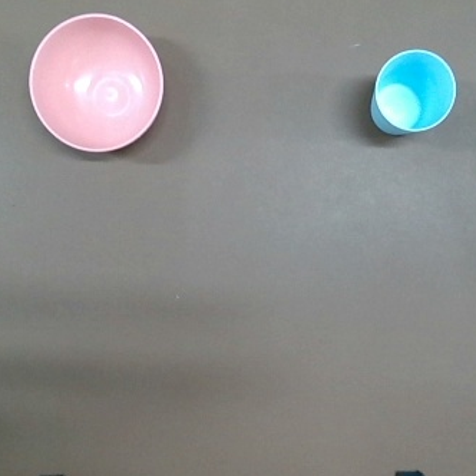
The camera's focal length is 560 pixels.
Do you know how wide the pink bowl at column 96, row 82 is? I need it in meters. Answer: 0.130 m
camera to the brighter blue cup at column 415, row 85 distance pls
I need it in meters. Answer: 0.582 m
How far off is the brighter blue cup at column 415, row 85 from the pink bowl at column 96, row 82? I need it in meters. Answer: 0.335 m
